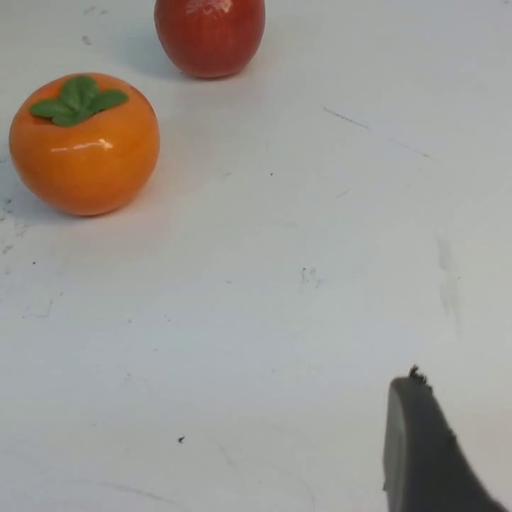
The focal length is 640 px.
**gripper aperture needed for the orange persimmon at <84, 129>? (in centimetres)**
About 8.1 centimeters.

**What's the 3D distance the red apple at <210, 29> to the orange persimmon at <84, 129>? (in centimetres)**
About 15.6 centimeters.

